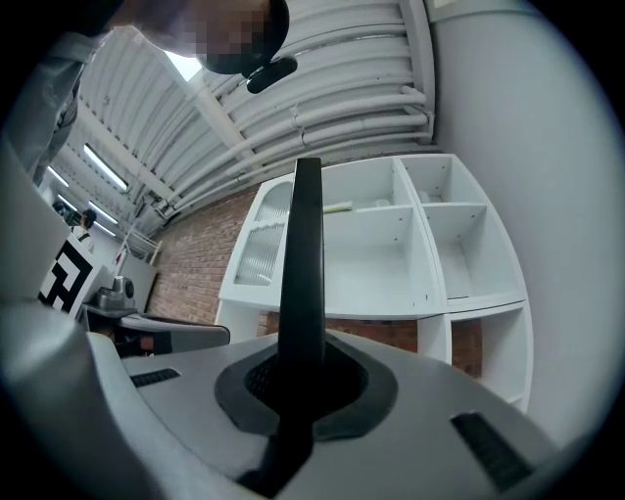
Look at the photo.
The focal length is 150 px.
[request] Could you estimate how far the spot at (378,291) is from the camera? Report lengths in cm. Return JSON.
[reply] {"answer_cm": 55.1}
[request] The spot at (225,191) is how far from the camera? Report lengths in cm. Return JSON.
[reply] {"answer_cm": 167.6}
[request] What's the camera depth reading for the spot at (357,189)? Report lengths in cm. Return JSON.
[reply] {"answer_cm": 73.1}
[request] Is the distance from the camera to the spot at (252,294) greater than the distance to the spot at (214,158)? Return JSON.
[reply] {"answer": false}
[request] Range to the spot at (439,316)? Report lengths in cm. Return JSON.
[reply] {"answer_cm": 27.3}
